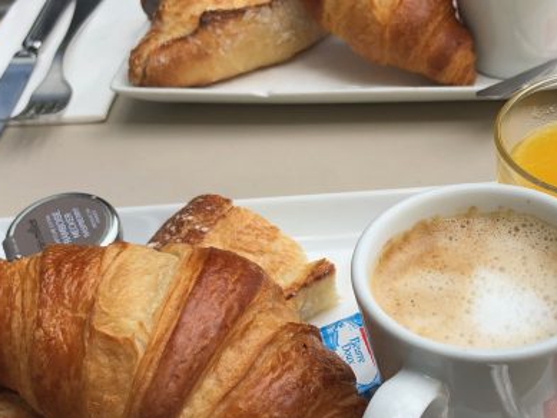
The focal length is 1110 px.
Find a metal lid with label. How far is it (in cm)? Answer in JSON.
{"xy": [62, 224], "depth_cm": 45.2}
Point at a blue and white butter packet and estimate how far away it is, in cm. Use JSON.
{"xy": [354, 351], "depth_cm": 40.6}
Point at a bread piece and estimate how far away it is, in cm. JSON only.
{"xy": [254, 248], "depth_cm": 42.8}
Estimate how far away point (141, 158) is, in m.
0.532
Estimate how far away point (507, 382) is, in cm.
31.9
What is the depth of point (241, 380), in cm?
34.5
